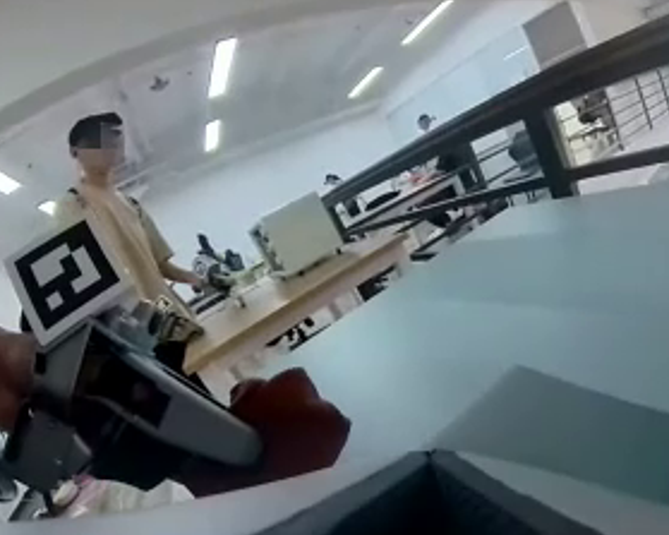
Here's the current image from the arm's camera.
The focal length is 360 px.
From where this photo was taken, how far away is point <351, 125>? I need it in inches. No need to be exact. Around 266 inches
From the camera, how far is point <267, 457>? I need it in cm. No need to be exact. Around 22 centimetres
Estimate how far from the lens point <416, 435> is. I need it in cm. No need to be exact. Around 26 centimetres
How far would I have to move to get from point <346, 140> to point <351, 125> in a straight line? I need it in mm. Around 295 millimetres
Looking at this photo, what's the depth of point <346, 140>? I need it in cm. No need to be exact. Around 679 centimetres
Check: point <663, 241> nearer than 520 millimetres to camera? Yes
